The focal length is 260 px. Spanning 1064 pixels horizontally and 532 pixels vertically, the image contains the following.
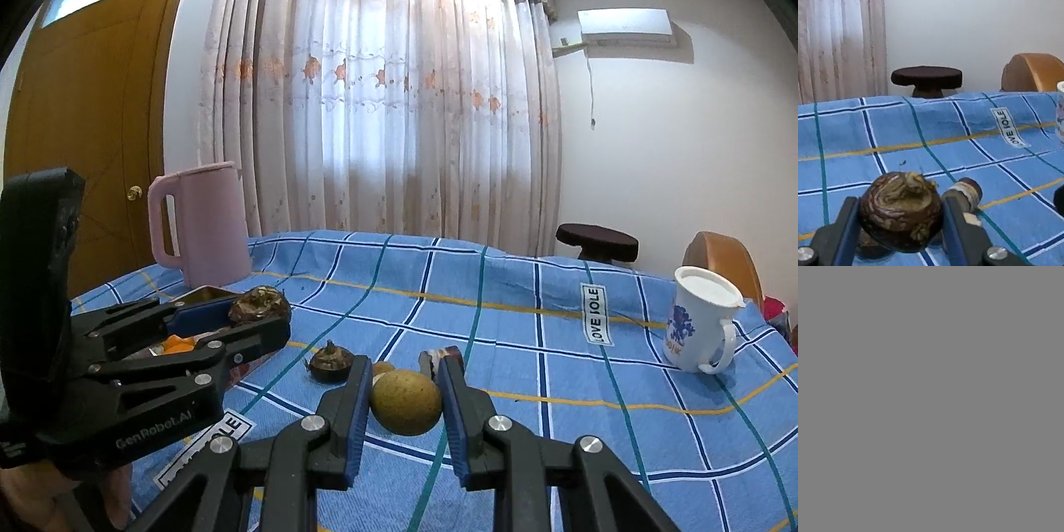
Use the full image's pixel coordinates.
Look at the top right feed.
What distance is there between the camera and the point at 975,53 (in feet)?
8.105

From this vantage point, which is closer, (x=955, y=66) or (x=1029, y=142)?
(x=1029, y=142)

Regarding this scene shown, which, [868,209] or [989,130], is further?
[989,130]

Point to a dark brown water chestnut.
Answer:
[902, 216]

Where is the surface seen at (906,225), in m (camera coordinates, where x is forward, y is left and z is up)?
(0.101, 0.009, -0.037)

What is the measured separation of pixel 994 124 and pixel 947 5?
7.389 feet

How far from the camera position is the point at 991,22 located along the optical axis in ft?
7.675

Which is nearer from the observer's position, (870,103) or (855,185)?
(855,185)

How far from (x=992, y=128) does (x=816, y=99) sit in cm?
139.5

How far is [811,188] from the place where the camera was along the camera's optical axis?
0.947 feet

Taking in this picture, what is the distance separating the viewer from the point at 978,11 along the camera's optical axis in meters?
2.317

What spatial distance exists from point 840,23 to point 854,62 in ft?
1.125

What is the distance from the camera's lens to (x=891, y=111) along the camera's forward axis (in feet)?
1.358

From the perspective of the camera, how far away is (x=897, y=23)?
7.971 ft

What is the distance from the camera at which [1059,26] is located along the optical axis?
2.232 metres

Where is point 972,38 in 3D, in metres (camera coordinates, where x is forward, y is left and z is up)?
(2.425, -0.422, 0.917)

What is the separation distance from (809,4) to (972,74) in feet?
5.497

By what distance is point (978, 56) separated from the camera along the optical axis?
97.60 inches
